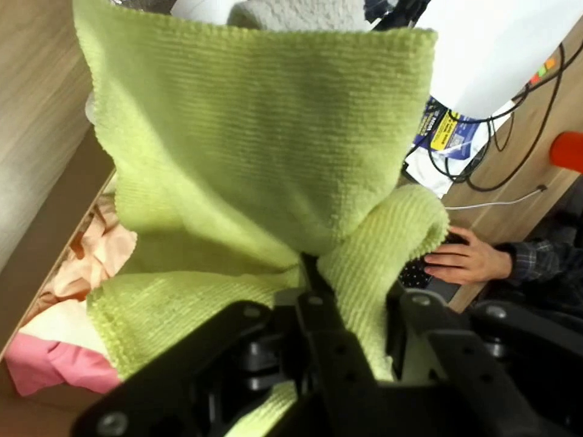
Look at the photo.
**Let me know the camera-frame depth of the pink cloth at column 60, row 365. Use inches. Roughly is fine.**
26 inches

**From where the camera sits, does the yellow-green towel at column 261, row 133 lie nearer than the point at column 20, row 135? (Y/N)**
Y

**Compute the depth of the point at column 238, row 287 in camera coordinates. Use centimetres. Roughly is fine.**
16 centimetres

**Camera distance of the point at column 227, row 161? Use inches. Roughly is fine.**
6 inches

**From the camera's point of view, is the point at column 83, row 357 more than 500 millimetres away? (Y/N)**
Y

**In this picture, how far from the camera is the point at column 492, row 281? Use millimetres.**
1056 millimetres

